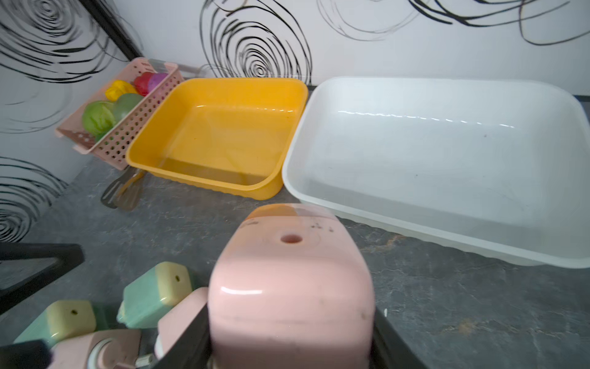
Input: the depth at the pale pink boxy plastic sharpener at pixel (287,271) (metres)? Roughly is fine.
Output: 0.06 m or so.
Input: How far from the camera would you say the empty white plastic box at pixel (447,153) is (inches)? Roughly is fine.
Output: The depth is 13 in.
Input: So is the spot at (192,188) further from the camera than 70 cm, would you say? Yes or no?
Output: no
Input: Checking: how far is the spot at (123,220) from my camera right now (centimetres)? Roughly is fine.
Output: Estimated at 44 cm.
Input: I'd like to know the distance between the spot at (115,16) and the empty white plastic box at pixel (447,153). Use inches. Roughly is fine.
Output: ~36 in
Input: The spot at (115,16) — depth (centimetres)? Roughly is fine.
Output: Maybe 60 cm.
